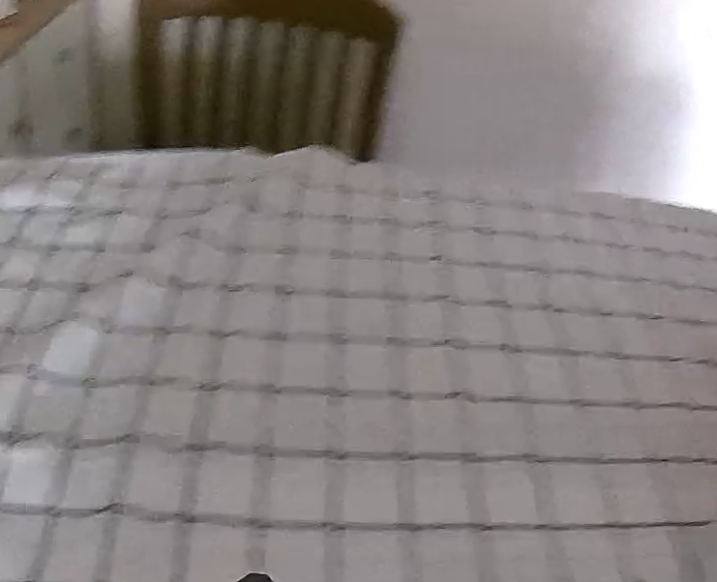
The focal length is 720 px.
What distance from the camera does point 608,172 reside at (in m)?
1.393

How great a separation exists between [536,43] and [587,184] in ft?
1.079

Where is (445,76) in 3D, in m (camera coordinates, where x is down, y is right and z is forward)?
(-0.390, 0.143, 1.270)

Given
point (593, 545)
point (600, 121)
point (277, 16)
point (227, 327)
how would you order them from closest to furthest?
point (593, 545)
point (227, 327)
point (277, 16)
point (600, 121)

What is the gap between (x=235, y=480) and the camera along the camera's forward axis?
0.379 meters

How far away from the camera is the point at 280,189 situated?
0.606 meters

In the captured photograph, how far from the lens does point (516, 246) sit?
0.583m

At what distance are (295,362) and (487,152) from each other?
3.297ft

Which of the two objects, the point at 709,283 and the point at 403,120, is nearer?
the point at 709,283

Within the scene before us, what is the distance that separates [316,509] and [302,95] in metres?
0.958

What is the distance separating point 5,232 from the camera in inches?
21.52

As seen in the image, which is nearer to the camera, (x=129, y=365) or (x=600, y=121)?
(x=129, y=365)

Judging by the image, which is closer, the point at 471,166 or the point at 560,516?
the point at 560,516

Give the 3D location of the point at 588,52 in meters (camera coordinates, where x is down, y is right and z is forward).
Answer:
(-0.449, 0.398, 1.235)

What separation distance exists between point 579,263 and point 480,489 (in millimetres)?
257

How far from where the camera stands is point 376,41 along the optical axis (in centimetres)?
109.0

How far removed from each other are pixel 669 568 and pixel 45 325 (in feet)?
1.380

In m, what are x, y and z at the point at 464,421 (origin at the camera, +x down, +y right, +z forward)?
(0.078, 0.063, 0.426)

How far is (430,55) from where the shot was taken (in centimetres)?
124.6

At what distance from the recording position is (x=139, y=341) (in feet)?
1.499

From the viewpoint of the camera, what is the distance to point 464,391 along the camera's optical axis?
44.5 centimetres

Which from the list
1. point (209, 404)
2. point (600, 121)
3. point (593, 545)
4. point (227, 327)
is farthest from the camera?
point (600, 121)

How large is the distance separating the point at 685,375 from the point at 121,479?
0.379 metres
